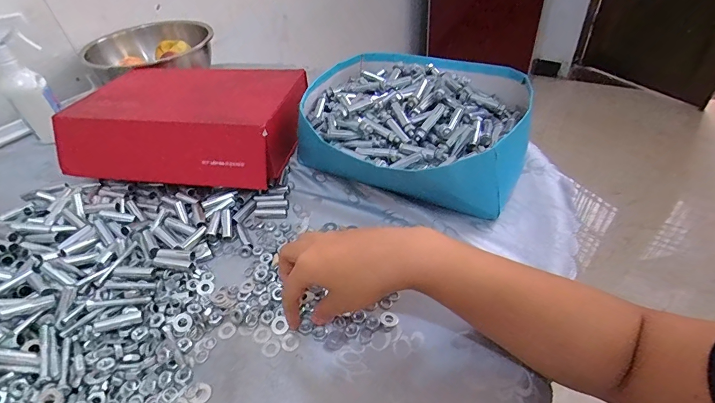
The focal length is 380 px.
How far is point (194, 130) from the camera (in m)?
0.506
